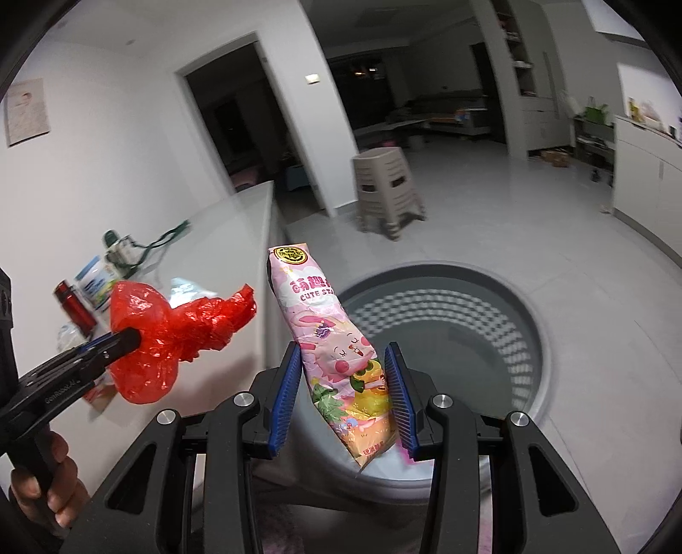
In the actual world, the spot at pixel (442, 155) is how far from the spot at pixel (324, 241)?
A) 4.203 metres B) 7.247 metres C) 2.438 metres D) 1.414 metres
C
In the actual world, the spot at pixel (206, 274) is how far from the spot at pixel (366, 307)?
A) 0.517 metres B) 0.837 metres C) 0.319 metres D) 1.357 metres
C
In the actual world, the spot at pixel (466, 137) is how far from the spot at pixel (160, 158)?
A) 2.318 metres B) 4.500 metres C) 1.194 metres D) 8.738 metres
B
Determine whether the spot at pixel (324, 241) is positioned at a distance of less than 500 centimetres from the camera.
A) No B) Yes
B
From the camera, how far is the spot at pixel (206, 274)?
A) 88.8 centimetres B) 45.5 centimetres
B
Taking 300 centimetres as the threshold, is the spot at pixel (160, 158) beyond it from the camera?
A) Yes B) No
B
